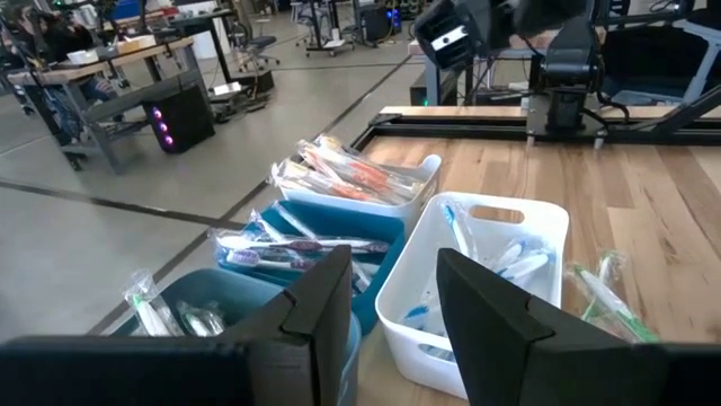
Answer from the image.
If the gripper wants to line up with the blue bin near [241, 293], which way should it move laterally?
Answer:
left
Which sideways direction, as seen in the image, moves the gripper away from the smooth white plastic bin near [424, 368]?
Answer:
left
To widen the gap from the smooth white plastic bin near [424, 368], which vertical direction should the gripper move in the picture?
Answer:
up
Looking at the frame, which way is the smooth white plastic bin near [424, 368] from the blue bin near [241, 293], up or down?
Answer:
down
